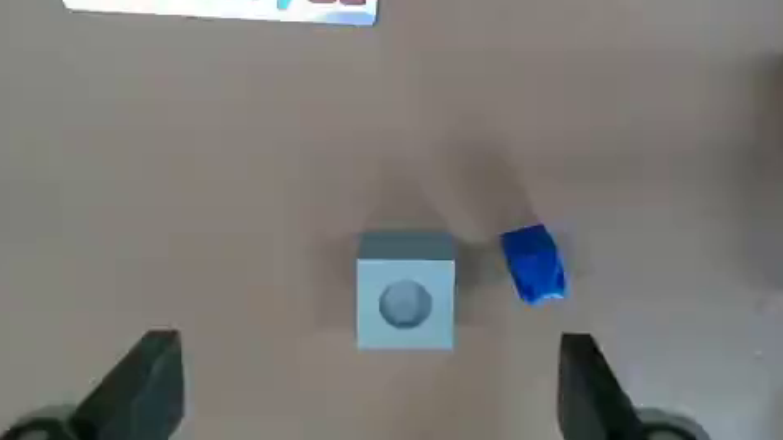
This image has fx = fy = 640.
How deep is the grey block at pixel [407, 267] relative to the fingertips, in the gripper's pointing direction? Round it.

42 centimeters from the fingertips.

